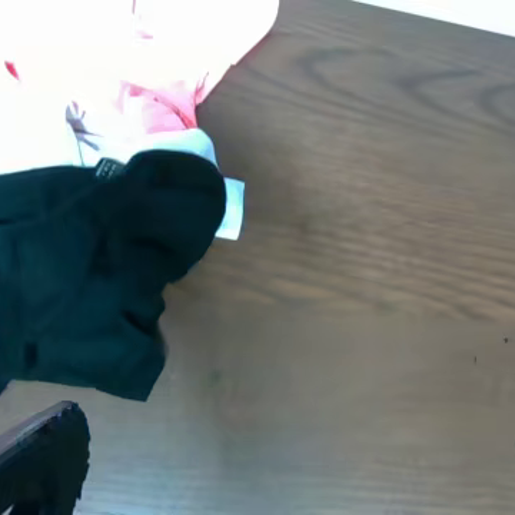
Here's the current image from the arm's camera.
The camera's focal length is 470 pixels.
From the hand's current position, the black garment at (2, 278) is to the left.
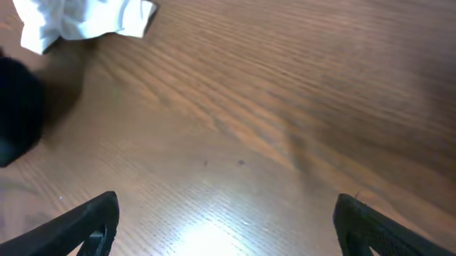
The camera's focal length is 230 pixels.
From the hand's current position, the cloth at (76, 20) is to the left.
